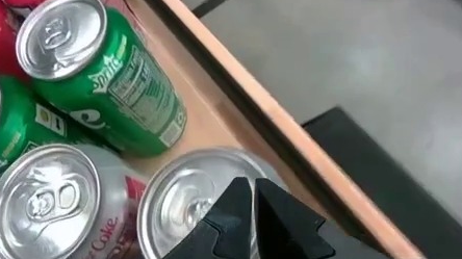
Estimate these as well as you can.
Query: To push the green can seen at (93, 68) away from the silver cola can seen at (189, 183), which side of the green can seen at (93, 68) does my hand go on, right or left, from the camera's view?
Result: Right.
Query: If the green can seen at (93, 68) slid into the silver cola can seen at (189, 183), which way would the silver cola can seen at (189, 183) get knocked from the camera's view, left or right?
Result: Right.
